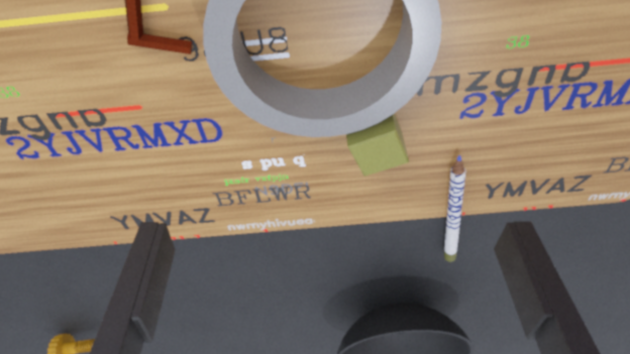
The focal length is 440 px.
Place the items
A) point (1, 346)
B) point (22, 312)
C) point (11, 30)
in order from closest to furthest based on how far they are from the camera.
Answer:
point (11, 30) → point (22, 312) → point (1, 346)

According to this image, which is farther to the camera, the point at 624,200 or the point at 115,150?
the point at 624,200

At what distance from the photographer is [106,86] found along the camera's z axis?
0.226m

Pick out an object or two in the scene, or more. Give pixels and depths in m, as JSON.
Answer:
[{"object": "bowl", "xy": [407, 342], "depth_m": 0.471}, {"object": "bolt", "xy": [68, 347], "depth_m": 0.435}, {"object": "block", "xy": [379, 146], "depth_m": 0.229}, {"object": "pen", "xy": [454, 209], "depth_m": 0.300}]

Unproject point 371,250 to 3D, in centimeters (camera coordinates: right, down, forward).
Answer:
(4.5, 5.9, 35.4)

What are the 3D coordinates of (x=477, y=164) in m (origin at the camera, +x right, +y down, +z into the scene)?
(0.103, -0.008, 0.281)

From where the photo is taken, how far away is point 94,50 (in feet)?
0.691

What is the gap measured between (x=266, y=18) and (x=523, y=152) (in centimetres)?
17.7

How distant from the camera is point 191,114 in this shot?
24.2 centimetres

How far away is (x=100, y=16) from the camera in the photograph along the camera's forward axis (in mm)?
198

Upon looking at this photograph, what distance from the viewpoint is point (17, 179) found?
27.4cm

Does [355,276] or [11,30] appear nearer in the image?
[11,30]

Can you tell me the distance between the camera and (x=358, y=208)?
310mm

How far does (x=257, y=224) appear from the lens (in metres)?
0.320

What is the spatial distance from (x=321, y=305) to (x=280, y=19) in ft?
0.967

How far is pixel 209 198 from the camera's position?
0.295 metres

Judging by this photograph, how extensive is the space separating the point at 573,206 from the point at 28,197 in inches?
14.71

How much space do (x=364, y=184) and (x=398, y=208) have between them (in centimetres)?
3.7
